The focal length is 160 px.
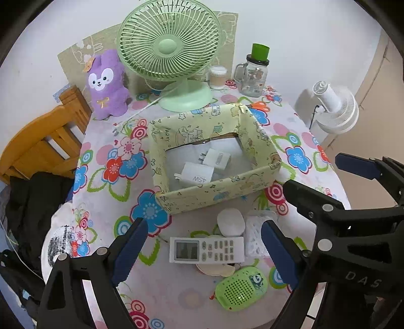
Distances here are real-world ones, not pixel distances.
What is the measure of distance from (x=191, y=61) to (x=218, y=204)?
297mm

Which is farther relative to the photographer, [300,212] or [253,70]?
[253,70]

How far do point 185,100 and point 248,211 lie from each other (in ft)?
1.146

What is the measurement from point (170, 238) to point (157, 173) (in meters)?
0.109

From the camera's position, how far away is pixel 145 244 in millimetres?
255

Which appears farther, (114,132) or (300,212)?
(114,132)

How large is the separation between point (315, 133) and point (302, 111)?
1.292 ft

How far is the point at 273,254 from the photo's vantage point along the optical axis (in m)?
0.086

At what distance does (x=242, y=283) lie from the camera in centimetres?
21.7

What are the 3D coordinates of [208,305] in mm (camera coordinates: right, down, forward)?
(9, 227, 205)

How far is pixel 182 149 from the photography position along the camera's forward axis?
340mm

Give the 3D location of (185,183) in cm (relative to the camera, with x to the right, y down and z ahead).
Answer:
(-3.2, 1.2, 27.9)

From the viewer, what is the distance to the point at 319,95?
19.05 inches

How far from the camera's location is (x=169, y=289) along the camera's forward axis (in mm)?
218

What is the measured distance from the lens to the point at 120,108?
15.76 inches

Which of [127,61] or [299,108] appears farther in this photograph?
[299,108]

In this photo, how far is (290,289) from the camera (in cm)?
20.9
